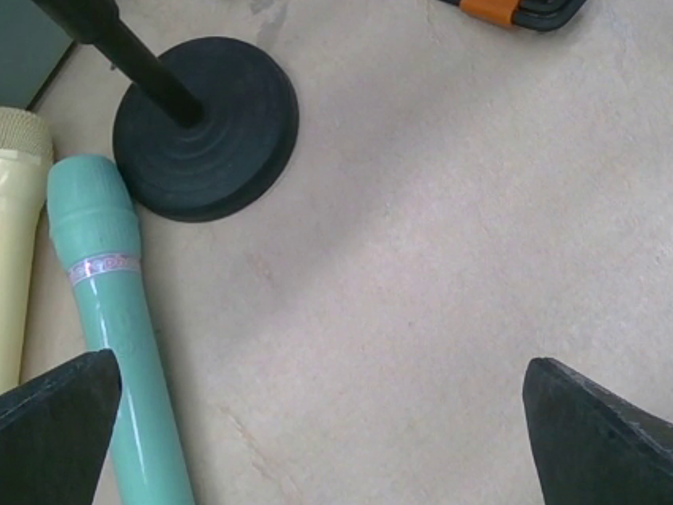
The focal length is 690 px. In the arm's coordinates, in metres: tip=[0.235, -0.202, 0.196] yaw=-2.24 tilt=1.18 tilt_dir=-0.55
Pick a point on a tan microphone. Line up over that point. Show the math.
Tan microphone: at (7, 157)
Spot straight below the gripper: (444, 429)
Gap right in the picture ≈ -0.225 m
Gap up in the picture ≈ 0.144 m
Picture right, in the arm's axes = (cos(yaw), sin(yaw)) = (cos(-2.24), sin(-2.24)) = (-0.620, -0.784)
Picture up, in the arm's axes = (-sin(yaw), cos(yaw)) = (0.784, -0.620)
Move = gap right × picture right + gap up × picture up = -0.225 × (-0.620, -0.784) + 0.144 × (0.784, -0.620) = (0.252, 0.087) m
New position = tip + move = (0.235, -0.202) + (0.252, 0.087) = (0.487, -0.115) m
Length of the move = √(0.252² + 0.087²) = 0.267 m
Lined up before moving (within 0.02 m)? 0.267 ≥ 0.02, so no
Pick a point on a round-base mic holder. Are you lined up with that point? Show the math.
Round-base mic holder: at (198, 168)
Spot straight below the gripper: (444, 429)
Gap right in the picture ≈ -0.123 m
Gap up in the picture ≈ 0.137 m
Picture right, in the arm's axes = (cos(yaw), sin(yaw)) = (cos(-2.24), sin(-2.24)) = (-0.620, -0.784)
Picture up, in the arm's axes = (-sin(yaw), cos(yaw)) = (0.784, -0.620)
Move = gap right × picture right + gap up × picture up = -0.123 × (-0.620, -0.784) + 0.137 × (0.784, -0.620) = (0.184, 0.011) m
New position = tip + move = (0.235, -0.202) + (0.184, 0.011) = (0.419, -0.191) m
Length of the move = √(0.184² + 0.011²) = 0.184 m
Lined up (within 0.02 m)? 0.184 ≥ 0.02, so no
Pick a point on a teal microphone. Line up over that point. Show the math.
Teal microphone: at (91, 211)
Spot straight below the gripper: (444, 429)
Gap right in the picture ≈ -0.170 m
Gap up in the picture ≈ 0.109 m
Picture right, in the arm's axes = (cos(yaw), sin(yaw)) = (cos(-2.24), sin(-2.24)) = (-0.620, -0.784)
Picture up, in the arm's axes = (-sin(yaw), cos(yaw)) = (0.784, -0.620)
Move = gap right × picture right + gap up × picture up = -0.170 × (-0.620, -0.784) + 0.109 × (0.784, -0.620) = (0.191, 0.066) m
New position = tip + move = (0.235, -0.202) + (0.191, 0.066) = (0.426, -0.136) m
Length of the move = √(0.191² + 0.066²) = 0.202 m
Lined up before moving (within 0.02 m)? 0.202 ≥ 0.02, so no
